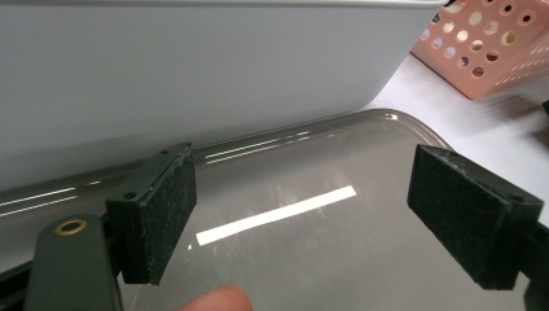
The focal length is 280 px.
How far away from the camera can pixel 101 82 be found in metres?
0.087

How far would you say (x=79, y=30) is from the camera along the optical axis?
7.3 centimetres

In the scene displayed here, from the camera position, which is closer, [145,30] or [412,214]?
[145,30]

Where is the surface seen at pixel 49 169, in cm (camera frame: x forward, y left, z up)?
(10.6, 8.5, -0.5)

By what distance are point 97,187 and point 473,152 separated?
0.769 feet

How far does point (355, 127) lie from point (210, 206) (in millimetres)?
107

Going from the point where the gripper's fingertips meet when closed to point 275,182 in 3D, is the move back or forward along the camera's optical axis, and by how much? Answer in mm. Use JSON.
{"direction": "forward", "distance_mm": 30}

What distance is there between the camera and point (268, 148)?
0.155m

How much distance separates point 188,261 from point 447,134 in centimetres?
19.9

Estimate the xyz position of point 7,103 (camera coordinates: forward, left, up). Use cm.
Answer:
(7.9, 7.6, 1.5)

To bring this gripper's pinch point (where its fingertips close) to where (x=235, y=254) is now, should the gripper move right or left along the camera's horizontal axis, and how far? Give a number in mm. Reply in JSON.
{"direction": "left", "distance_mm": 26}

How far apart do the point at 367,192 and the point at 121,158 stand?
12.2cm

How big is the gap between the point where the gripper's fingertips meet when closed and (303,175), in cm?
3.7

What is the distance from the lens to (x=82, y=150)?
106 mm

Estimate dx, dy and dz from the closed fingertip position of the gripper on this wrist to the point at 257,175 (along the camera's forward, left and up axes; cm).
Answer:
(3.0, 1.9, -0.3)

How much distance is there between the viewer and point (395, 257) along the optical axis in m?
0.133

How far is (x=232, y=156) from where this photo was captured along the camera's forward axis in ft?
0.479

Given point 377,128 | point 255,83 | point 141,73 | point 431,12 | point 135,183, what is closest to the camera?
point 135,183

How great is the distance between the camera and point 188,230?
0.119 metres

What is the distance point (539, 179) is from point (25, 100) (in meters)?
0.291

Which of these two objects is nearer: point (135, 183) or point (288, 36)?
point (135, 183)

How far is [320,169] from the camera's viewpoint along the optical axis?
0.511 ft

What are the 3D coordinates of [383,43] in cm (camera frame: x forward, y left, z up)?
(14.3, -5.6, 5.7)

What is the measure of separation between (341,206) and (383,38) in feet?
0.286

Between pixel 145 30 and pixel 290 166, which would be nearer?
pixel 145 30

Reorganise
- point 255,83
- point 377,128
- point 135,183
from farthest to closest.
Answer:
point 377,128 → point 255,83 → point 135,183

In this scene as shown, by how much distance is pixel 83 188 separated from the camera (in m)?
0.107
